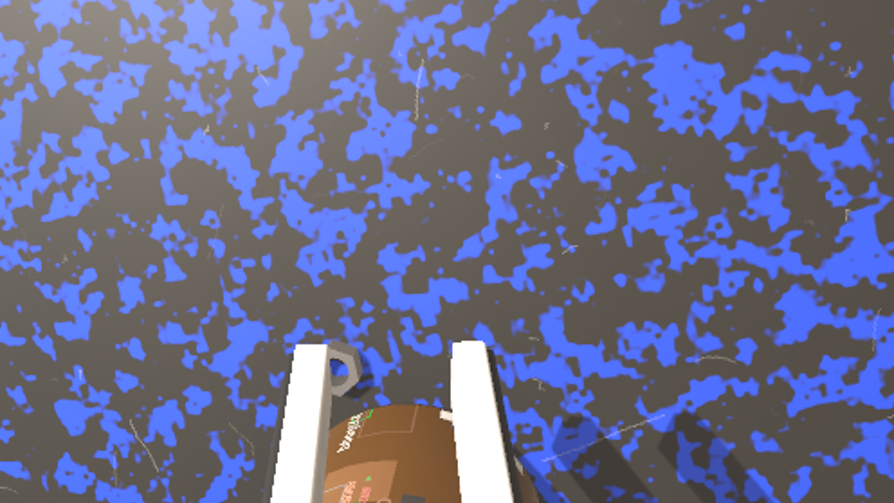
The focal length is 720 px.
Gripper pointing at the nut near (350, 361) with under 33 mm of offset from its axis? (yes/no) No
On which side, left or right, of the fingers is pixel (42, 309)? left
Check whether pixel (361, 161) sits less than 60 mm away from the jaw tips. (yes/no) No
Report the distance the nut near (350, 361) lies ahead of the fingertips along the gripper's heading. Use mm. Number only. 61
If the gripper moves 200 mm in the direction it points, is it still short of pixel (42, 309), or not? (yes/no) No
